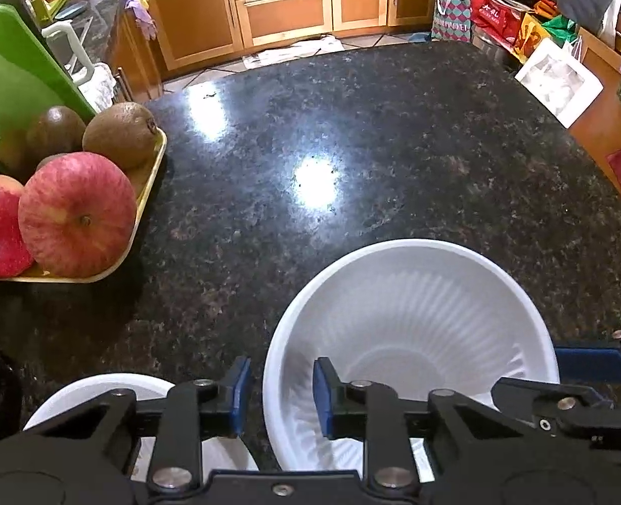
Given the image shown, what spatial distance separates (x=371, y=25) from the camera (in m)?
2.26

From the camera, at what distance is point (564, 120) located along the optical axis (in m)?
1.10

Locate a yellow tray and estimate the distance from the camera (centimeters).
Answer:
(145, 186), 26.7 centimeters

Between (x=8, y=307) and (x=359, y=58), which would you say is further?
(x=359, y=58)

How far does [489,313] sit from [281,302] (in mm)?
121

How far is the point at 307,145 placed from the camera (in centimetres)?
29.8

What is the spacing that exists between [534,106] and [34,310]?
1.654 ft

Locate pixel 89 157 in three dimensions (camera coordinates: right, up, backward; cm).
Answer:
(-13.8, 6.2, -20.4)

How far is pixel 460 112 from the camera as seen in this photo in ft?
1.05

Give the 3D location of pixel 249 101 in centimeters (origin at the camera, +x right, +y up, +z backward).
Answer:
(-5.6, 14.3, -33.4)

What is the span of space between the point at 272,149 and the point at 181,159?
3.02 inches

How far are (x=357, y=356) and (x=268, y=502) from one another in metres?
0.13

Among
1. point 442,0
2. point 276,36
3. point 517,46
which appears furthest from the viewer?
point 276,36

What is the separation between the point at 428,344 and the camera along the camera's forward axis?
183mm

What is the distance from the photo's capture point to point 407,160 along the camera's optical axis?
28.7 cm

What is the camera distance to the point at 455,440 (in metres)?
0.07

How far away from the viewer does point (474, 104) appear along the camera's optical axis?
0.33 meters

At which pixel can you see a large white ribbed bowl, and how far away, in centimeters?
[413,318], 18.2 centimeters

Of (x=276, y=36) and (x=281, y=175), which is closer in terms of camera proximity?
(x=281, y=175)
